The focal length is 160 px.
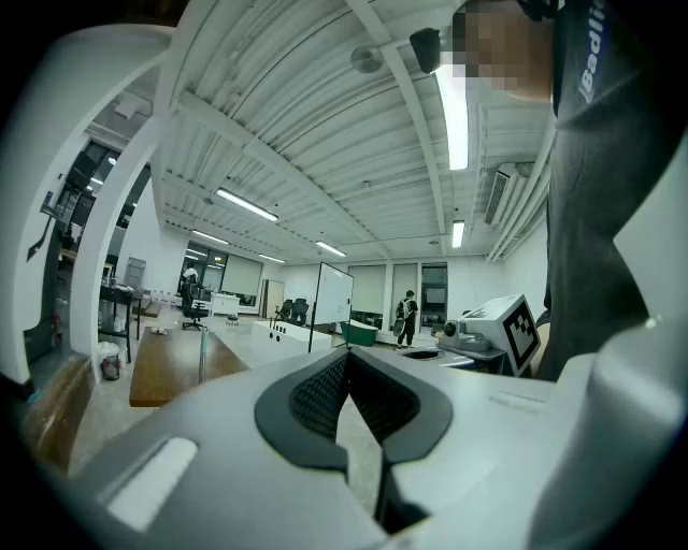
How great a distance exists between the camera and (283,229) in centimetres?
402.9

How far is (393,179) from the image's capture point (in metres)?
2.053

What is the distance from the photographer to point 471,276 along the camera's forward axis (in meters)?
3.762

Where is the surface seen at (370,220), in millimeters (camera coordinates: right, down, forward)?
(497, -1023, 3268)

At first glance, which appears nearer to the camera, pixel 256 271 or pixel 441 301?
pixel 441 301

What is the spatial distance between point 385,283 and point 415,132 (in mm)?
4162

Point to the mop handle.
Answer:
(202, 356)

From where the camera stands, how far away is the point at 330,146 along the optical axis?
1.634m

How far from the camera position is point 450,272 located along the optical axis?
13.406 ft

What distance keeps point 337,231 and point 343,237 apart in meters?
0.408

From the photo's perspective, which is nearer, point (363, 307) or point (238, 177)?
point (238, 177)

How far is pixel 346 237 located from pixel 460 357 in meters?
4.269

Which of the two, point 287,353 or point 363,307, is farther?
point 363,307

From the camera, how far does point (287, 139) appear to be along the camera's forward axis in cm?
152.9

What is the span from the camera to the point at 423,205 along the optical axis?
8.227 ft

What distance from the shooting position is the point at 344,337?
4.576 metres

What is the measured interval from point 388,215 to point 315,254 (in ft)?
9.907

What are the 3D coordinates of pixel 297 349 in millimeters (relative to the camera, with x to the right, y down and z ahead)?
(-730, 1190, 2202)
